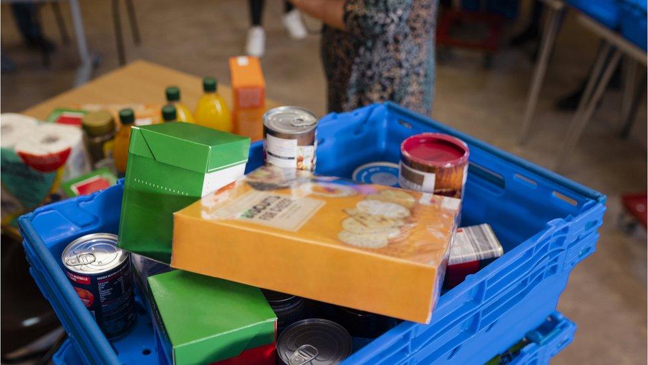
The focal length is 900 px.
(1) Estimate how far from the lens the tin can near 102,281 is.
Solution: Depth: 0.930m.
(2) the depth at the white paper towel roll near 55,149?
Solution: It's 1.298m away.
(3) From this vantage point, how far off is the green cardboard box near 172,179?
Solution: Looks like 0.928m.
(4) What's the range from the camera to pixel 163,171?
Solution: Somewhere near 0.932m.
(5) Depth check: which is nearer the camera, pixel 379,266 or the sauce bottle near 123,139?
Solution: Looks like pixel 379,266.
(6) Let me know the depth of pixel 422,32.
Solution: It's roughly 1.507m from the lens.
(7) What's the distance to the orange carton near 323,241 from the camera position?
Solution: It's about 0.847m away.
